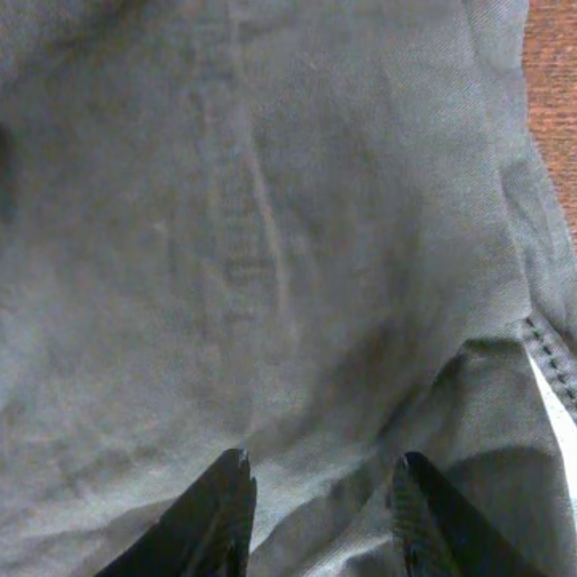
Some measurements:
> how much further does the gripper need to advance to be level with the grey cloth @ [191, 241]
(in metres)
~0.058 metres.
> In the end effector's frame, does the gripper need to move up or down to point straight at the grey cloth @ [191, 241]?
Up.
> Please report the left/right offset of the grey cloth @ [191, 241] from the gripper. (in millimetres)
34 millimetres left.
